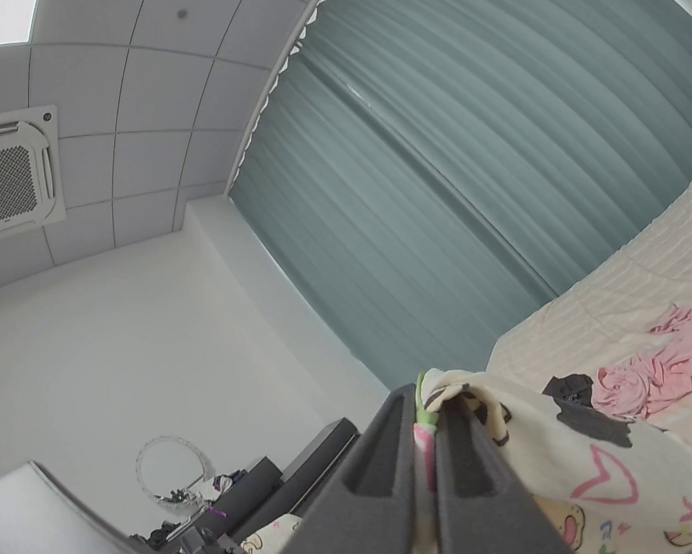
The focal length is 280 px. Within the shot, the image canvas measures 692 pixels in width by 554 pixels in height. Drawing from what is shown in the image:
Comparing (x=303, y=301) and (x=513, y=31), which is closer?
(x=513, y=31)

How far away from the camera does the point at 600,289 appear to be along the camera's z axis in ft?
2.56

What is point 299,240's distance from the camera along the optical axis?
2435 mm

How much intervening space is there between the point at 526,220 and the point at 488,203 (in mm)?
232

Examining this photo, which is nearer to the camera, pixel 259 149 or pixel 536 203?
pixel 536 203

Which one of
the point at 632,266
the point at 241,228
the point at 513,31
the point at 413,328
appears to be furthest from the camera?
the point at 241,228

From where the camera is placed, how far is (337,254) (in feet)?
7.30

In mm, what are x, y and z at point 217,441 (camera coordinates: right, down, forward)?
(-1003, 1223, 1974)

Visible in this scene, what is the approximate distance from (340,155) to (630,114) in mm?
1777

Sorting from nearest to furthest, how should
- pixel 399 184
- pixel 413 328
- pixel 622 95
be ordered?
pixel 622 95
pixel 399 184
pixel 413 328

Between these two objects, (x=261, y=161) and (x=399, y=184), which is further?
(x=261, y=161)

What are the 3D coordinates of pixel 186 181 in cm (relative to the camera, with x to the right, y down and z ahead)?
(-148.6, -81.2, 240.7)

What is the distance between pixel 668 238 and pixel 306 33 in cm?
254.1

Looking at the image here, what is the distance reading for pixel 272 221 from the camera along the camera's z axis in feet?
8.46

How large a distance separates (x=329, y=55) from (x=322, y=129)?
1.788 feet

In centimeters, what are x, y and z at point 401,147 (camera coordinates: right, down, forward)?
(31.4, -78.7, 159.0)

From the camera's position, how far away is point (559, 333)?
0.85 m

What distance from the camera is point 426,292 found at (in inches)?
73.08

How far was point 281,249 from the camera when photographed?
263.6 cm

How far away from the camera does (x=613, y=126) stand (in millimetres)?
834

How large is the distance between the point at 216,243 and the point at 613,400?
278.5 centimetres

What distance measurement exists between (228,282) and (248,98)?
1559 mm

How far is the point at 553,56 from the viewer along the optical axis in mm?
886
